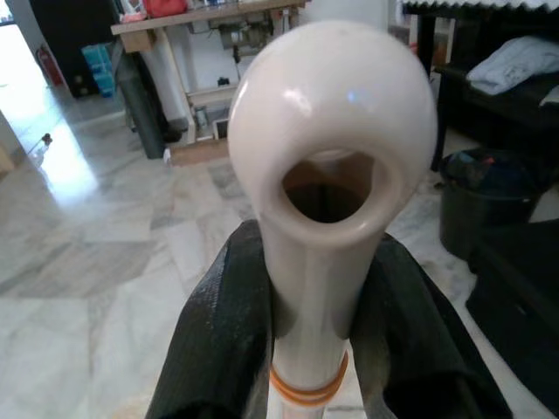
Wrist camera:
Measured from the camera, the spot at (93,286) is 1156 millimeters away.
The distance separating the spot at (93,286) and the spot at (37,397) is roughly 350 millimeters.
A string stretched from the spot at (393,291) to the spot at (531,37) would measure 1280 millimeters.
